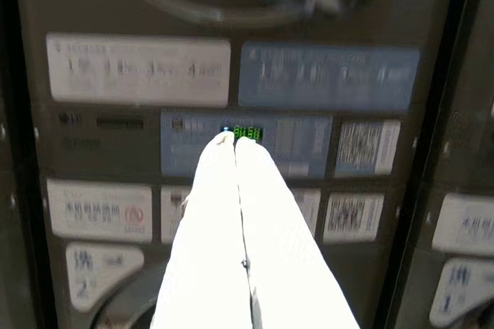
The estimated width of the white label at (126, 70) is 10.1cm.
